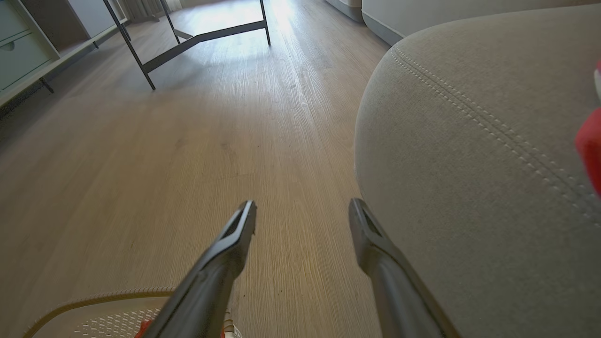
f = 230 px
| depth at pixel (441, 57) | 215 millimeters |
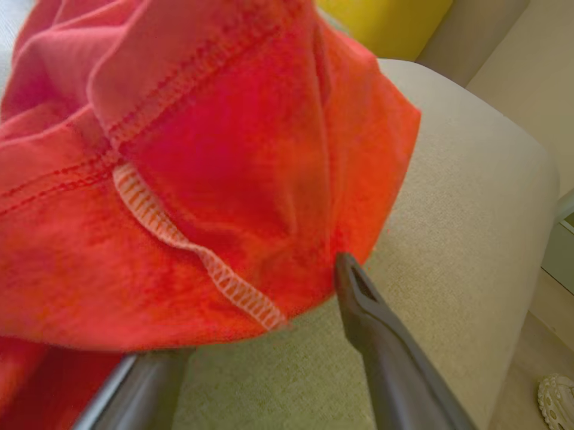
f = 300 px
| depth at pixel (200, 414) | 115 millimeters |
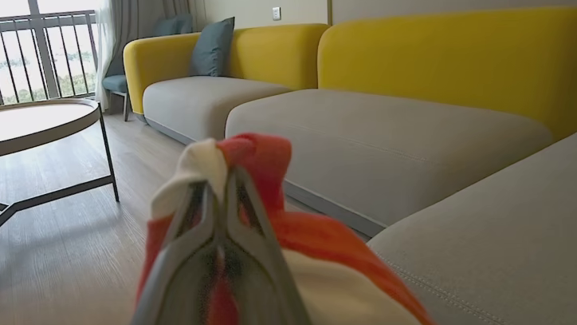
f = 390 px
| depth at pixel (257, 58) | 2359 millimeters |
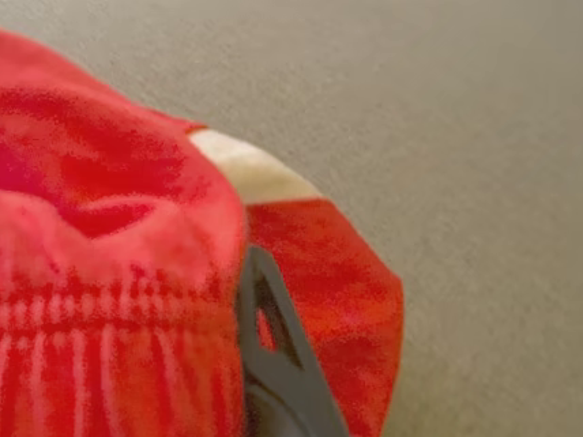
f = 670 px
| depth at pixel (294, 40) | 335 millimeters |
